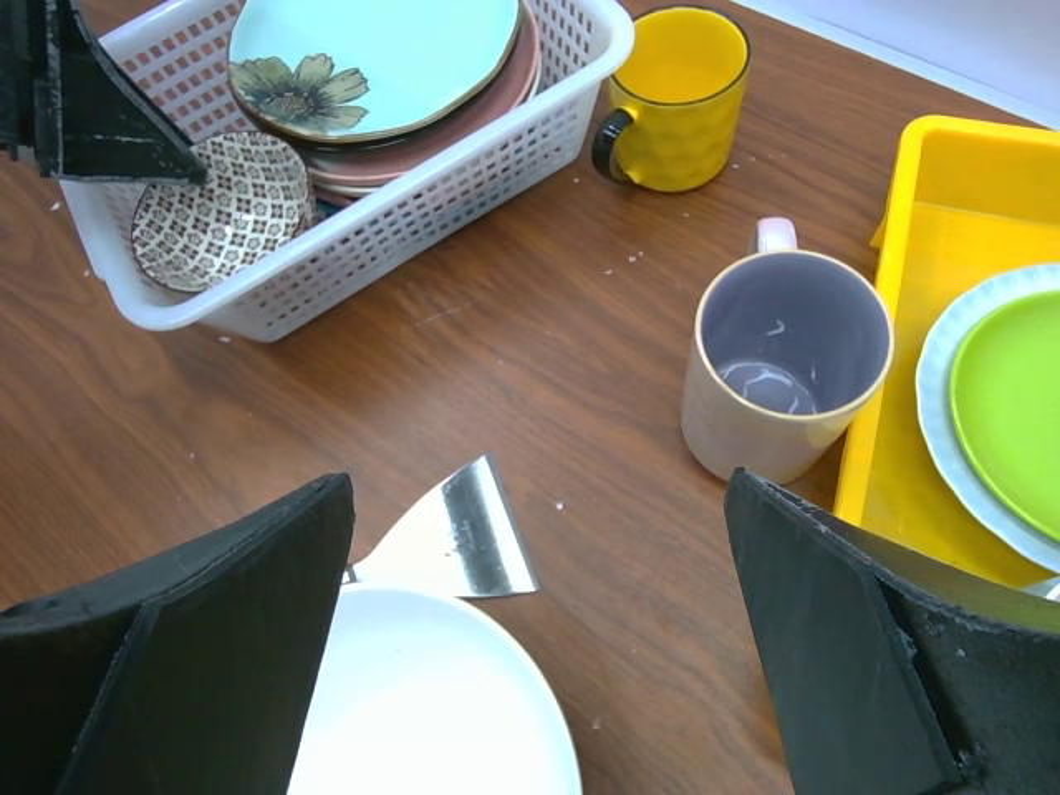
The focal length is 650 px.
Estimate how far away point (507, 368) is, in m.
0.43
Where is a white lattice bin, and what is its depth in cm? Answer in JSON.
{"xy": [171, 48], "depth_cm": 47.0}
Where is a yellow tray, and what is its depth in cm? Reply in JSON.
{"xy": [973, 206], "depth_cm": 41.9}
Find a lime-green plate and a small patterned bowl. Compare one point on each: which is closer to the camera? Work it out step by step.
Lime-green plate: pixel (1006, 363), depth ≈ 35.5 cm
Small patterned bowl: pixel (196, 232), depth ≈ 42.9 cm
Depths: 35.5 < 42.9
Closer to the camera: lime-green plate
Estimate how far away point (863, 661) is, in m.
0.09
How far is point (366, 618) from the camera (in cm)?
32.0
